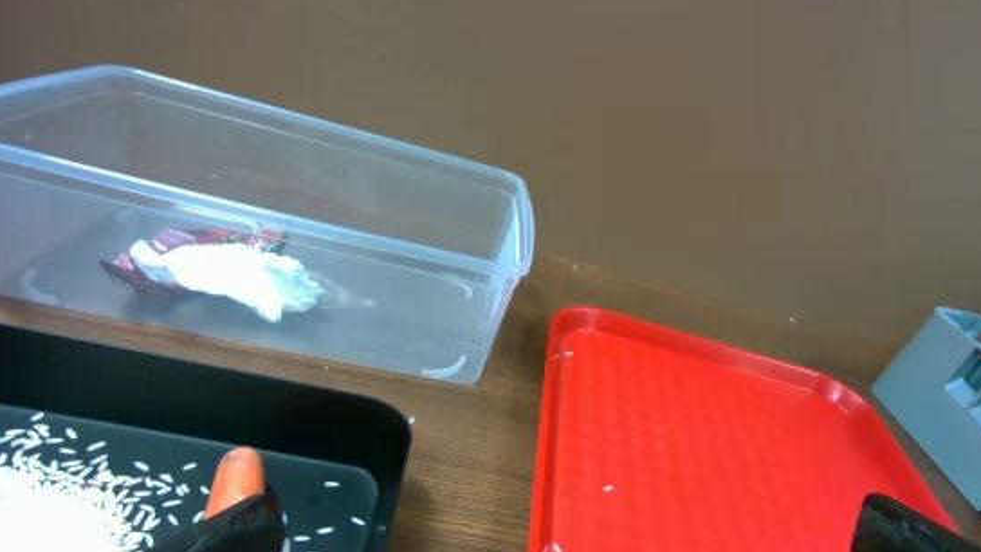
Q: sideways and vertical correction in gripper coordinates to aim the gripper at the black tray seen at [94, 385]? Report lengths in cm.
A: 22.5 centimeters to the left, 7.5 centimeters down.
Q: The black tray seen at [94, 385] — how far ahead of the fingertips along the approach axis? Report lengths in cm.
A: ~15.9 centimeters.
